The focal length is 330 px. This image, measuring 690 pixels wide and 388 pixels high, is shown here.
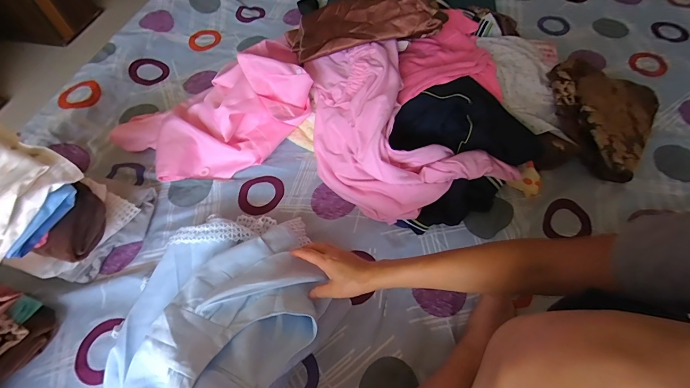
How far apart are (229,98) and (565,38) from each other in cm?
90.3

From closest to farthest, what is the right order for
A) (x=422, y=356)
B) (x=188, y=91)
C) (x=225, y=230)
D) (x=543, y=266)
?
(x=543, y=266) → (x=422, y=356) → (x=225, y=230) → (x=188, y=91)

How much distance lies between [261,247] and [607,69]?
0.961m

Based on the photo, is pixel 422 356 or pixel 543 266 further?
pixel 422 356

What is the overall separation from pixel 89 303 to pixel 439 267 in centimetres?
58.2

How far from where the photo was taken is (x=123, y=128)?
0.706 metres

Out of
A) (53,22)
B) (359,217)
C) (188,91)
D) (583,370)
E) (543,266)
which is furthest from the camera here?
(53,22)

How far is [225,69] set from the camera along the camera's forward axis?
0.791 metres

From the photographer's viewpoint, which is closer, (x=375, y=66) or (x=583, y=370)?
(x=583, y=370)

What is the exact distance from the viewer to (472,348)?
1.565 ft

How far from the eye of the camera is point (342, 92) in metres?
0.681

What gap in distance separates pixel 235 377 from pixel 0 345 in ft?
1.242

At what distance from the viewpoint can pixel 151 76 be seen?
87.3 centimetres

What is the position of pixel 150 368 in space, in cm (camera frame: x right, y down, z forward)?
(-26.3, 23.6, 44.7)

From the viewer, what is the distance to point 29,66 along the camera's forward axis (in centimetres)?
158.0

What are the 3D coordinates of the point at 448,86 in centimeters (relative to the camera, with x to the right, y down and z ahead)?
(19.8, -20.4, 62.9)

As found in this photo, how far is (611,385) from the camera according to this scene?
0.134 meters

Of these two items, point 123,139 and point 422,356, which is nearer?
point 422,356

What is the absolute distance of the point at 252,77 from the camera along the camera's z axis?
0.697m

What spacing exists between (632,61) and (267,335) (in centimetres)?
109.1

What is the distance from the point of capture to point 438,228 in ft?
2.051

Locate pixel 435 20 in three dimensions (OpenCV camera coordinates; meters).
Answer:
(0.182, -0.349, 0.664)

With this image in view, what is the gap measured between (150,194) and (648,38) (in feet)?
4.280
